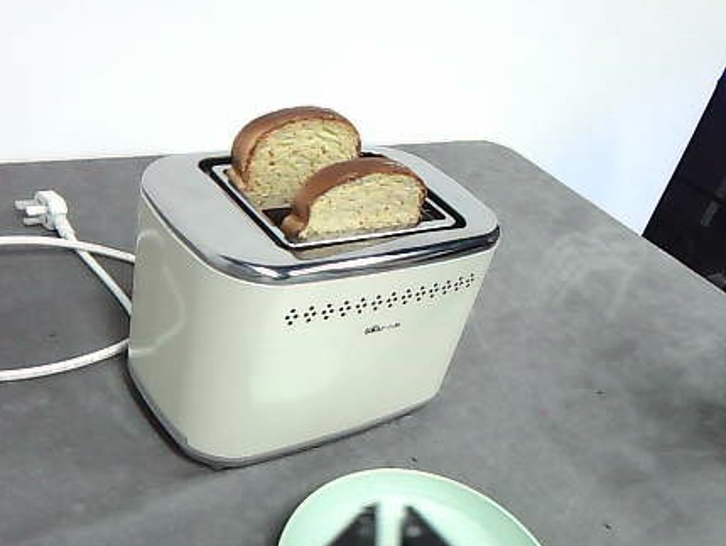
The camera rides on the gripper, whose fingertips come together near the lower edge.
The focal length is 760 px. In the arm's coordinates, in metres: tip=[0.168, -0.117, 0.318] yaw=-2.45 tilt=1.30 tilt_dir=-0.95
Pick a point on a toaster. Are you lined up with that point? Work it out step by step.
Toaster: at (301, 318)
Where the gripper would land if lowered vertically: below the picture
Error right in the picture ≈ -0.016 m
Error up in the picture ≈ 0.316 m
Picture right, in the arm's axes = (cos(yaw), sin(yaw)) = (cos(-2.45), sin(-2.45)) = (-0.770, -0.638)
Picture up, in the arm's axes = (-sin(yaw), cos(yaw)) = (0.638, -0.770)
Move = error right × picture right + error up × picture up = -0.016 × (-0.770, -0.638) + 0.316 × (0.638, -0.770) = (0.214, -0.233) m
New position = tip + move = (0.168, -0.117) + (0.214, -0.233) = (0.382, -0.350) m
Distance to move = √(0.214² + (-0.233)²) = 0.316 m
Lined up (within 0.02 m)? 0.316 ≥ 0.02, so no
